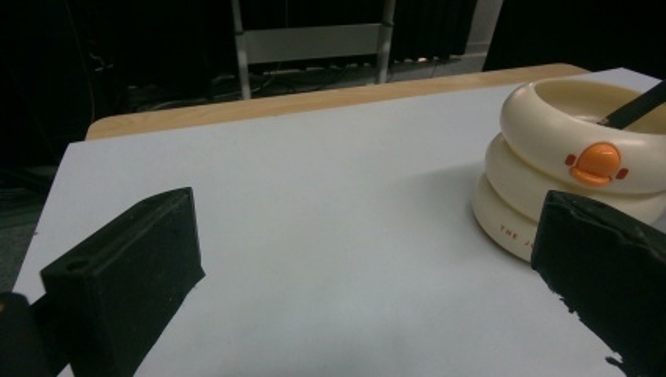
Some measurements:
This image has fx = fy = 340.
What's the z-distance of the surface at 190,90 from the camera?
I'd estimate 1646 mm.
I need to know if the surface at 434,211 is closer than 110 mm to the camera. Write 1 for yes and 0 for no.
0
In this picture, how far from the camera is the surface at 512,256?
The camera is 231 mm from the surface at 512,256.
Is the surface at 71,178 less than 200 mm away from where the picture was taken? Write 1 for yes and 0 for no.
0
